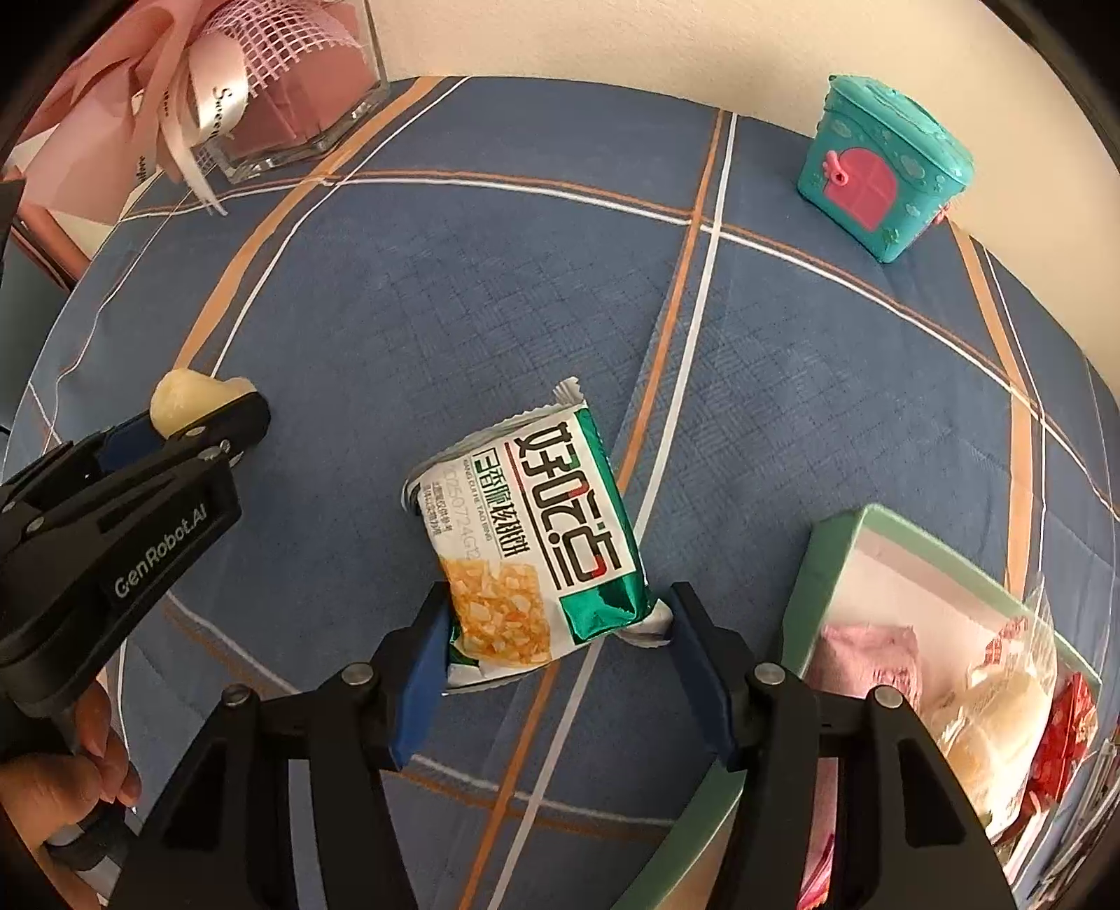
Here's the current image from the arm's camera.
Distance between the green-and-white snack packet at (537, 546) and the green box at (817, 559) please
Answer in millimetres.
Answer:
The distance is about 85 mm.
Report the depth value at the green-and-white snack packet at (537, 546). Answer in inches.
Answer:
Depth: 4.1 in.
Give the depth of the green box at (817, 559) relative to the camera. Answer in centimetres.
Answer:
11.3 cm from the camera.
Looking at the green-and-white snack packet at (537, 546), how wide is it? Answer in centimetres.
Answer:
The green-and-white snack packet at (537, 546): about 4.8 cm.
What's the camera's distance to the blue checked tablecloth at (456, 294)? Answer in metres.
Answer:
Maybe 0.152 m.
